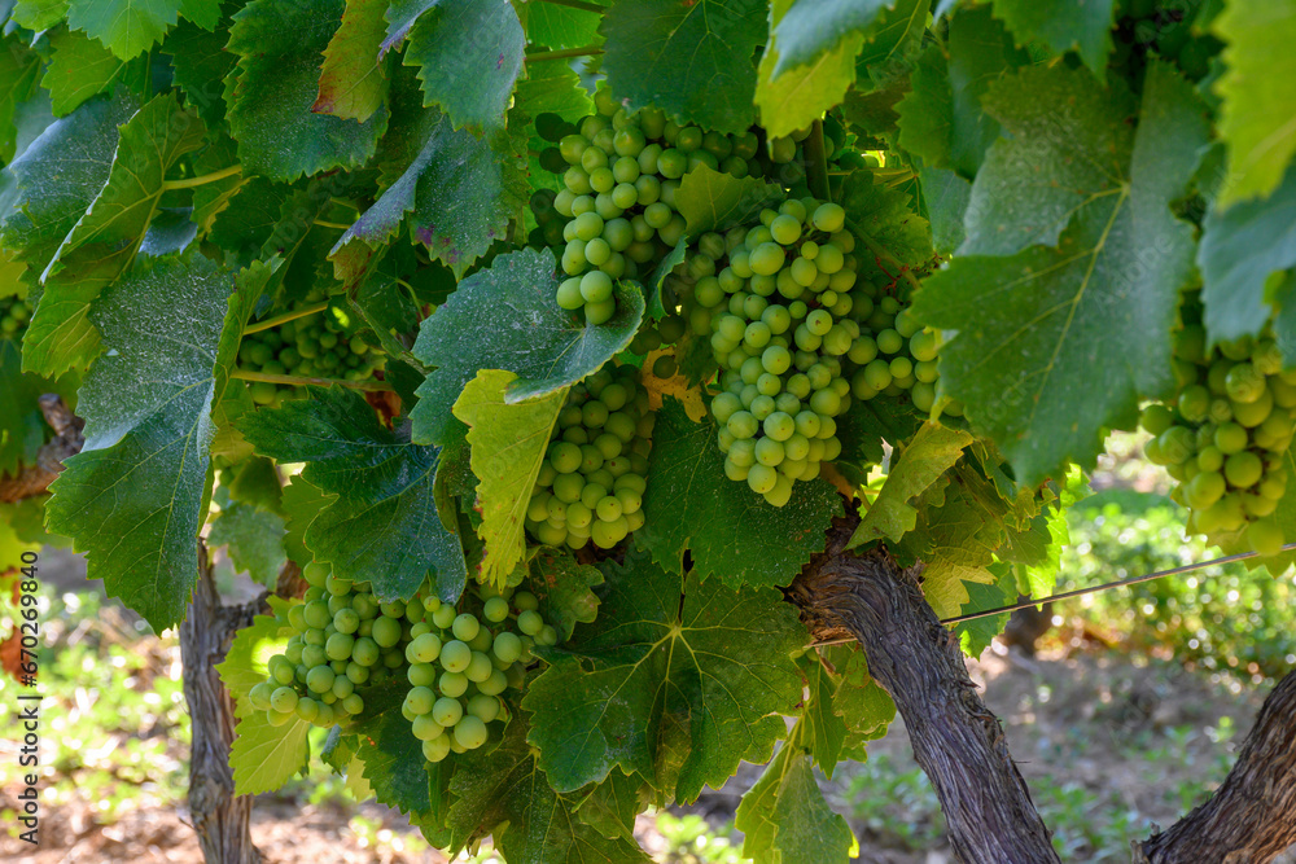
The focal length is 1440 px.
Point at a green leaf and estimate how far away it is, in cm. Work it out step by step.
Pixel: (1077, 289)
Endpoints: (1019, 479), (1155, 64)
Size in the image = √((1155 - 1019)² + (479 - 64)²) = 437 px
True size ≈ 17.0 cm
Distance from the camera = focal length × true size / size in the image = 1440 × 17.0 / 437 = 56.0 cm
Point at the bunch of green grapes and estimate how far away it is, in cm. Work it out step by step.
Pixel: (778, 341)
Endpoints: (775, 504), (786, 201)
Size in the image = √((786 - 775)² + (504 - 201)²) = 303 px
True size ≈ 14.3 cm
Distance from the camera = focal length × true size / size in the image = 1440 × 14.3 / 303 = 68.0 cm
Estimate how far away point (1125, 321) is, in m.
0.55
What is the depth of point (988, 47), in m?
0.60
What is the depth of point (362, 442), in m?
0.78
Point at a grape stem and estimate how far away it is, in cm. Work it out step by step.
Pixel: (314, 381)
Endpoints: (230, 375), (390, 387)
Size in the image = √((390 - 230)² + (387 - 375)²) = 160 px
True size ≈ 9.4 cm
Distance from the camera = focal length × true size / size in the image = 1440 × 9.4 / 160 = 84.6 cm
